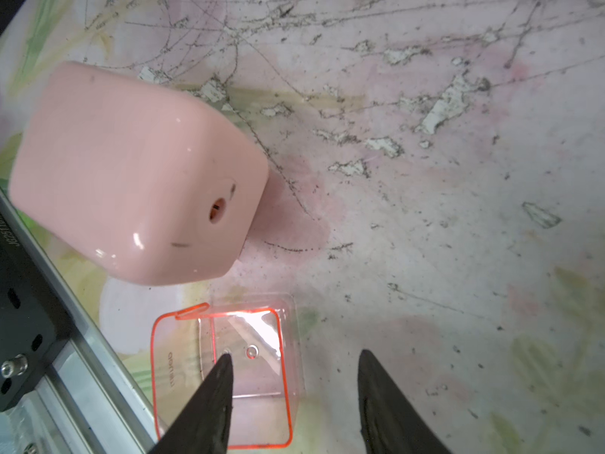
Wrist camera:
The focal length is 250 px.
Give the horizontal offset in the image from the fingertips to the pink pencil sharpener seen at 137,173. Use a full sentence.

Compared with the fingertips, the pink pencil sharpener seen at 137,173 sits off to the side by 4.1 cm left.

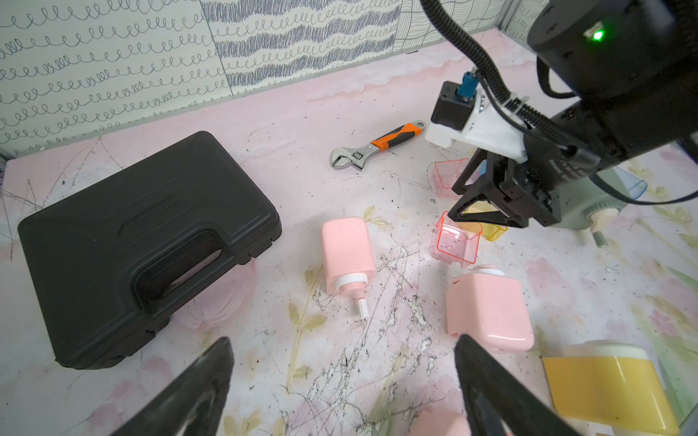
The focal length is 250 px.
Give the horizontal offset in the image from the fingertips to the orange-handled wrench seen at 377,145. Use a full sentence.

Compared with the fingertips, the orange-handled wrench seen at 377,145 sits off to the side by 5.8 cm right.

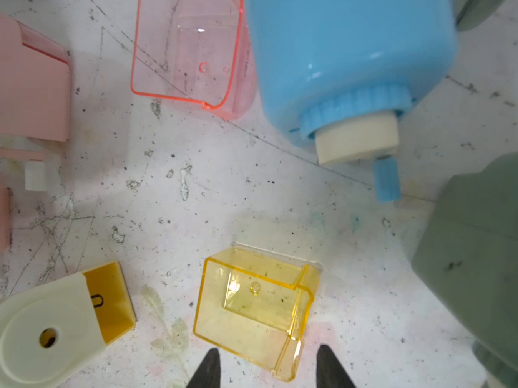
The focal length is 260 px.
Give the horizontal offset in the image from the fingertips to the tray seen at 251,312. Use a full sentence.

Compared with the fingertips, the tray seen at 251,312 sits off to the side by 1.0 cm left.

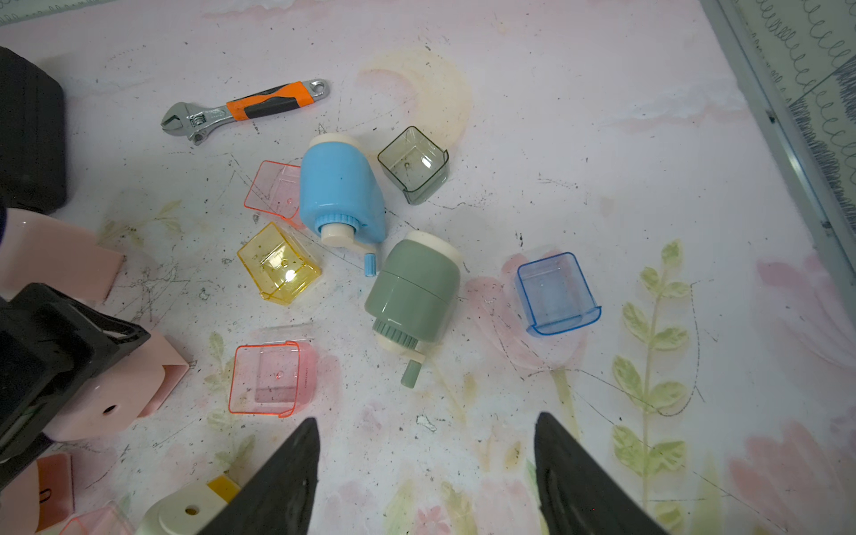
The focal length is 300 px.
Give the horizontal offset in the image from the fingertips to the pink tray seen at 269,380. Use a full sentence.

Compared with the fingertips, the pink tray seen at 269,380 sits off to the side by 14.5 cm left.

